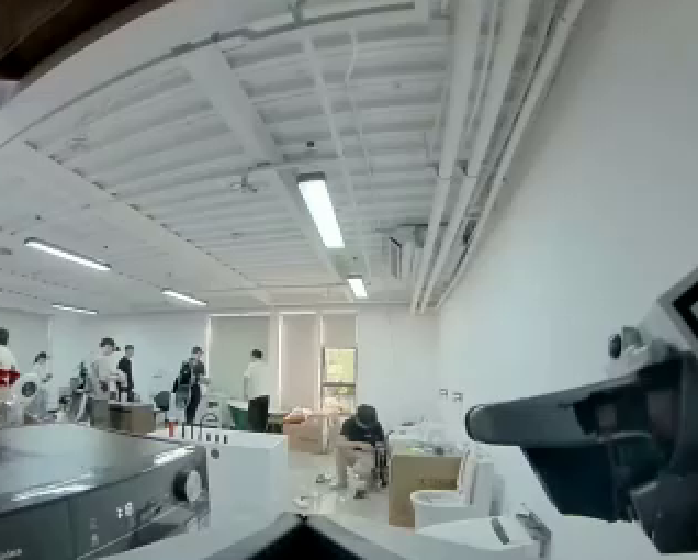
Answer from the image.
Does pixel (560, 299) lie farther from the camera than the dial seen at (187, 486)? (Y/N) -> Y
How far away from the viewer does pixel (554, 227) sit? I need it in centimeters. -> approximately 179.9 centimeters
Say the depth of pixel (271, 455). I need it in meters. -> approximately 2.753 meters
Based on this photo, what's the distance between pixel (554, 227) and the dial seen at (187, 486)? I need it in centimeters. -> approximately 208.3 centimeters
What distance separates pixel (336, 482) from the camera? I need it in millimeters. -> approximately 3313 millimeters
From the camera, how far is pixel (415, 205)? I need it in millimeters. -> approximately 3300 millimeters
